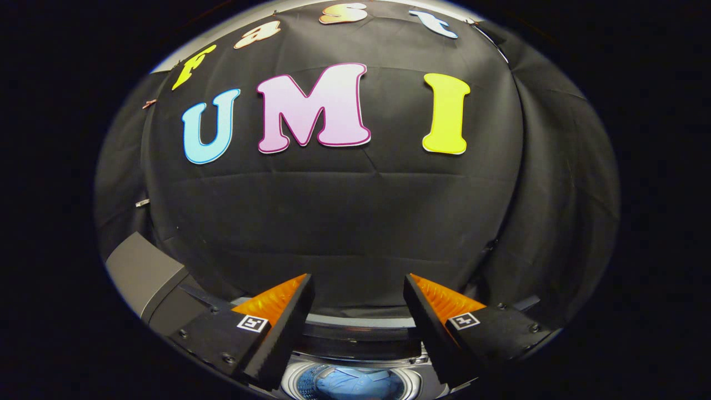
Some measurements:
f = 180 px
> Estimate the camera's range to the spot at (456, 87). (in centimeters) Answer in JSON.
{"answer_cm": 39.1}
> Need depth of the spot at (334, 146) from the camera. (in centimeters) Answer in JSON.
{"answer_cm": 48.5}
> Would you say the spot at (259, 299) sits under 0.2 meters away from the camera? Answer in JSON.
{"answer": true}
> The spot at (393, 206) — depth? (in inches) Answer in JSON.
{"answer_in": 21.6}
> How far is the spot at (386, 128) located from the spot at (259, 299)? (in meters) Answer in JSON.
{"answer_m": 0.511}
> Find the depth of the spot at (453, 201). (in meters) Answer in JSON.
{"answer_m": 0.537}
